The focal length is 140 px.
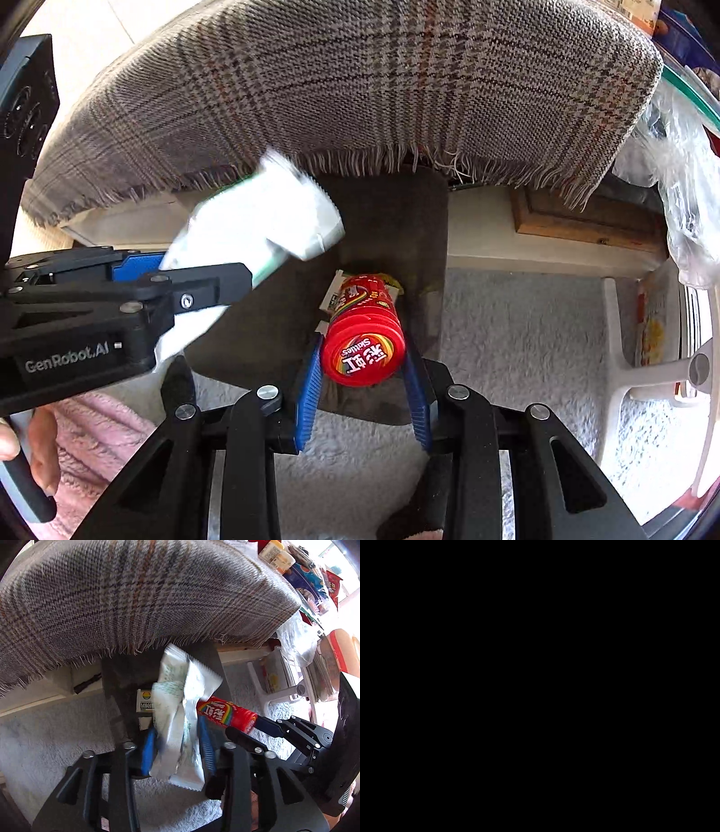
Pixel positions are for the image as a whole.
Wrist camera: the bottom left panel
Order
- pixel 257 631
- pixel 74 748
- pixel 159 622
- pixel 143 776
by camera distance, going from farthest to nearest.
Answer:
1. pixel 74 748
2. pixel 257 631
3. pixel 159 622
4. pixel 143 776

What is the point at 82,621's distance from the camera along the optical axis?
0.087m

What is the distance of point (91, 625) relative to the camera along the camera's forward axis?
0.320ft

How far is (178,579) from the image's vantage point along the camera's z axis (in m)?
0.084

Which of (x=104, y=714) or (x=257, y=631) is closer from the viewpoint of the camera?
(x=257, y=631)

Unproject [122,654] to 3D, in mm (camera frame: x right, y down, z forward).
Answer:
(-80, -42, 177)

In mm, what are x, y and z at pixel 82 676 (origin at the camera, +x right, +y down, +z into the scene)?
(-257, -22, 302)

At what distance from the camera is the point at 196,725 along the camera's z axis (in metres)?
0.106

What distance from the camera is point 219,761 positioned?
0.067 meters

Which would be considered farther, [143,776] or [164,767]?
[164,767]

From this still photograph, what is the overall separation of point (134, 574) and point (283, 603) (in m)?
0.197

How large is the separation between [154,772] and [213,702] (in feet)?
0.360

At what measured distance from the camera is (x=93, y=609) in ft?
0.269

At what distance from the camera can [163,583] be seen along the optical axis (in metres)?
0.085

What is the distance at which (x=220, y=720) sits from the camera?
152 mm
